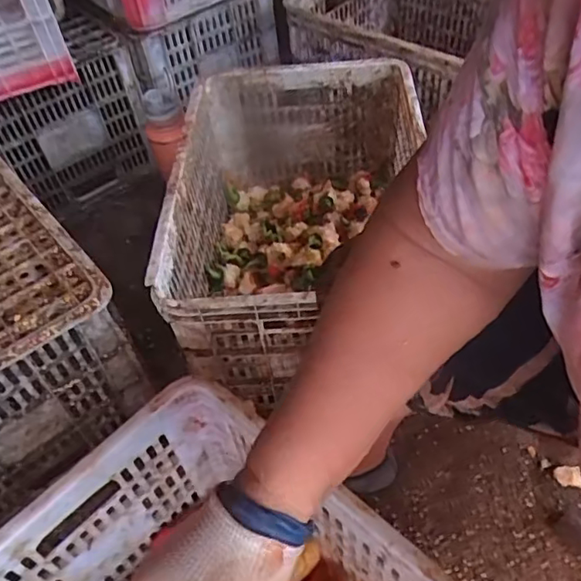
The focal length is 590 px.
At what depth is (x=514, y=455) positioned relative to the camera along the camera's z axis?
2.688 ft

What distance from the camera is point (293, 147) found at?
1.112 m

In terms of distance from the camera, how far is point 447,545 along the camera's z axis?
75.8cm

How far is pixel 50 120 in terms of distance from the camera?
1.121 m

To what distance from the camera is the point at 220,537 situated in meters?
0.300

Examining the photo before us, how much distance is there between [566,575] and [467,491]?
0.483 feet

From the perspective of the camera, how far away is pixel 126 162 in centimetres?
123.6

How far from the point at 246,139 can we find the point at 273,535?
2.938 ft

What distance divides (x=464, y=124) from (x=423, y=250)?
0.297 ft

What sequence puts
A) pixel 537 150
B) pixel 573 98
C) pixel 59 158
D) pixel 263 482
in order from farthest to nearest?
pixel 59 158, pixel 263 482, pixel 537 150, pixel 573 98

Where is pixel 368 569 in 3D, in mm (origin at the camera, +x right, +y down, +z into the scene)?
(76, 273, 576)

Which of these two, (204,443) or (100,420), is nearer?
(204,443)

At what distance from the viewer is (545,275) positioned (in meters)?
0.293

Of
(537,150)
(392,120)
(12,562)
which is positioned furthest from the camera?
(392,120)

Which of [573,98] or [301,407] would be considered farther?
[301,407]

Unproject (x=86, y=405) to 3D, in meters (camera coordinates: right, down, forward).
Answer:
(-0.270, 0.152, 0.782)

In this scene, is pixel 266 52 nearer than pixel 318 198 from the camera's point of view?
No

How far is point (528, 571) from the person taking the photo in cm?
72.7

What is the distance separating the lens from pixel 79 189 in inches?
47.41

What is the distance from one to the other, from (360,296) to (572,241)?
125 mm

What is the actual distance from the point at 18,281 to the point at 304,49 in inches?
30.68

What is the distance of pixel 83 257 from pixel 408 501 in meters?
0.535

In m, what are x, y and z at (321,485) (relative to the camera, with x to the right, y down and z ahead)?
(0.017, 0.108, 0.327)
